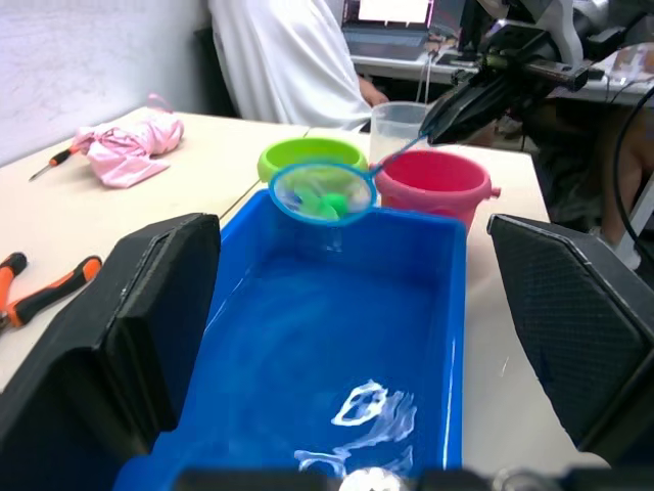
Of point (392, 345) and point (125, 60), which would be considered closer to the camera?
point (392, 345)

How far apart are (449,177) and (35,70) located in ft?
2.215

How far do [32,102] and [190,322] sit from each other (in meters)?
0.763

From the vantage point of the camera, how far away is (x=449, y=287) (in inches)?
10.43

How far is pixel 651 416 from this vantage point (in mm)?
52

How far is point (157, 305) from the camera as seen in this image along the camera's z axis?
0.201ft

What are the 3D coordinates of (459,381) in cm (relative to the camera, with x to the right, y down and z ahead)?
(7.0, 7.1, 20.8)

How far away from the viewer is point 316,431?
247 mm

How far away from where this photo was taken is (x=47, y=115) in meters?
0.670

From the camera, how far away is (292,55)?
91.8 cm

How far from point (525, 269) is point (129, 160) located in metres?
0.592

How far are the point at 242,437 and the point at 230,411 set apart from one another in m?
0.020

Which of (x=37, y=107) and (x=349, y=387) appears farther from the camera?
(x=37, y=107)

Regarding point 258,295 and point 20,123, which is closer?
point 258,295

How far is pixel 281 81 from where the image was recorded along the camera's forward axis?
0.943 m

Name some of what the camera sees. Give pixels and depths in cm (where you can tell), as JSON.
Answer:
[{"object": "pink bucket", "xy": [435, 179], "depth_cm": 40.2}, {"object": "clear cup", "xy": [399, 126]}]

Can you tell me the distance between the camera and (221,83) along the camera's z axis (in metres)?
1.073

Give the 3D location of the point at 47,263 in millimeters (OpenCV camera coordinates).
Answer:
(-284, 19, 409)
